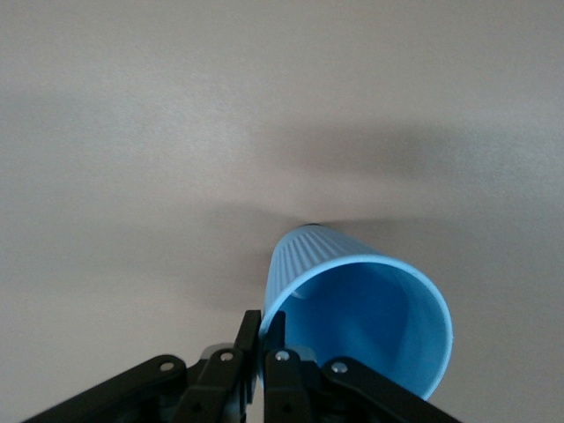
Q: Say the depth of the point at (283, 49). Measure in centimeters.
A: 21 cm.
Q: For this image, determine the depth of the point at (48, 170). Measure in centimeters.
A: 23 cm.
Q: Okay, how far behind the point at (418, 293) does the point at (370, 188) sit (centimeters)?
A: 7 cm.
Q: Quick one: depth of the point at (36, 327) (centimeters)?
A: 26 cm.
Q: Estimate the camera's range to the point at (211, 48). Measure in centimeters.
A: 21 cm.
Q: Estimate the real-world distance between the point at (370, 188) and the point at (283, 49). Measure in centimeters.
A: 10 cm.
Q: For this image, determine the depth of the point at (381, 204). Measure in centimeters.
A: 23 cm.
